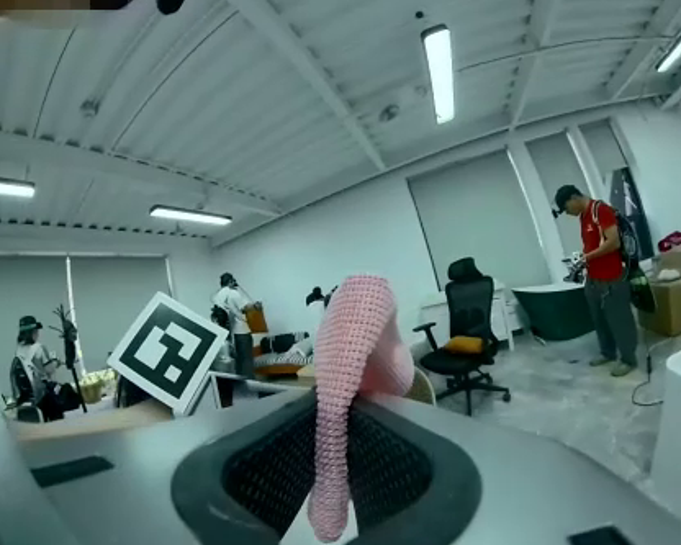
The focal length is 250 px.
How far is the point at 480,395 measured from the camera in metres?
1.86

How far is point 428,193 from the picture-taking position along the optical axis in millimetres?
3414

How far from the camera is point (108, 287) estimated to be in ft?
9.82

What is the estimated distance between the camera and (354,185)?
3691 mm

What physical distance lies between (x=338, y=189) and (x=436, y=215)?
1.49 m

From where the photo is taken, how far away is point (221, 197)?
2943mm

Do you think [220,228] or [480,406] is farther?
[220,228]

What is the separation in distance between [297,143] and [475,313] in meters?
2.49

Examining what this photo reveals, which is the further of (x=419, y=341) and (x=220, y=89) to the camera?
(x=419, y=341)

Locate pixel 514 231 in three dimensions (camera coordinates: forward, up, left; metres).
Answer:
(2.978, 0.549, -2.399)

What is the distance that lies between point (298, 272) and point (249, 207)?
1.30 meters

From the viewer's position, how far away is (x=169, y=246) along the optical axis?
3.93 meters

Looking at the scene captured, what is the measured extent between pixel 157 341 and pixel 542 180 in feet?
13.59

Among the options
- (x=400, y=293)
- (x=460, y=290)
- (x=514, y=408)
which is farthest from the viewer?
(x=400, y=293)

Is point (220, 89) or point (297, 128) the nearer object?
point (220, 89)

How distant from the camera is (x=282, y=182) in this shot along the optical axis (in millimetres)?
3329

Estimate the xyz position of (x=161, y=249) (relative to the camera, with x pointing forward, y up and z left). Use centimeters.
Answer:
(377.3, 39.1, 317.0)

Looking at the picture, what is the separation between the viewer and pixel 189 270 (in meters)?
4.21

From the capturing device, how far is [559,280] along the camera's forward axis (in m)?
2.62

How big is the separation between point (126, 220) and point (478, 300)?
453.5cm

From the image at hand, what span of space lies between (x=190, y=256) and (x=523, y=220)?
5.56 m

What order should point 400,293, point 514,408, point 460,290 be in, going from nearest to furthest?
point 514,408
point 460,290
point 400,293

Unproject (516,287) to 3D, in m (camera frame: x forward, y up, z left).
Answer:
(2.966, -0.212, -2.393)
